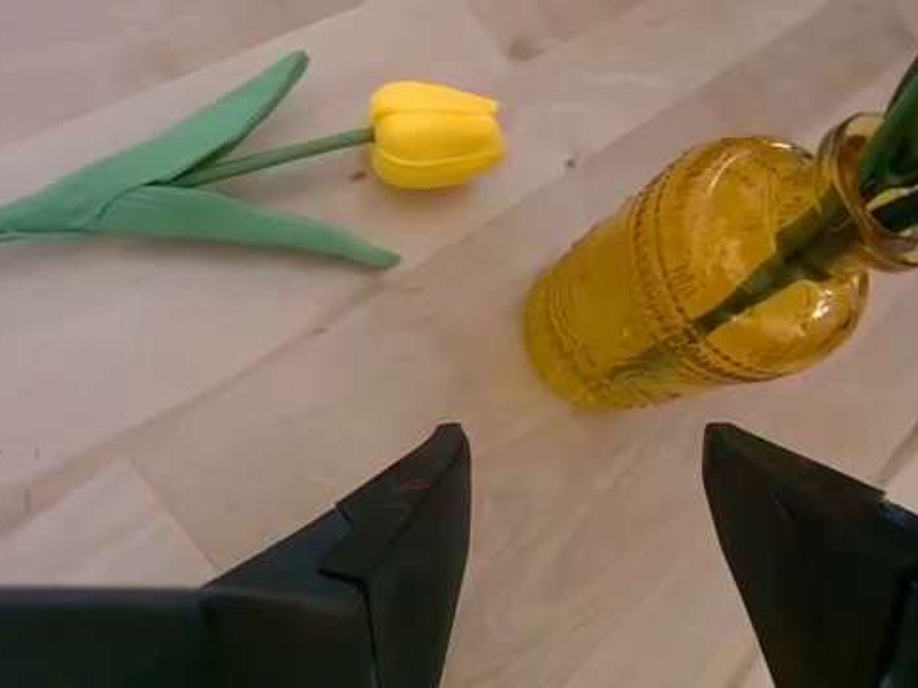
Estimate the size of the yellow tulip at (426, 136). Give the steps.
Actual span: about 4.3 cm
Endpoints: (374, 134), (504, 139)
Apparent span = sqrt((504 - 374)^2 + (139 - 134)^2) = 130 px
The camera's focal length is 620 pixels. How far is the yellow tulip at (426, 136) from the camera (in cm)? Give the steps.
Depth = focal length * actual span / apparent span = 620 * 4.3 / 130 = 20.5 cm
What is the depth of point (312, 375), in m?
0.195
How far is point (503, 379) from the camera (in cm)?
21.8
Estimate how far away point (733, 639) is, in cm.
22.9
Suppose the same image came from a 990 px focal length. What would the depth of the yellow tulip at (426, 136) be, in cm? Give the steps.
Depth = focal length * actual span / apparent span = 990 * 4.3 / 130 = 32.7 cm
